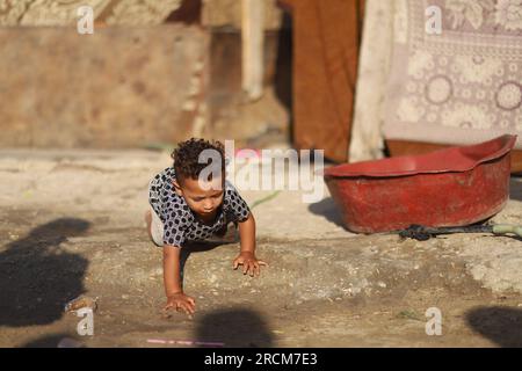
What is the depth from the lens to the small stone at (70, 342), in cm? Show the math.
Edge pixels: (57, 344), (81, 344)
Real size across the view ≈ 9.9 cm
Size in pixels = 81 - 57 = 24 px
Focal length ≈ 860 px
Depth = focal length × real size / size in pixels = 860 × 9.9 / 24 = 354.8 cm
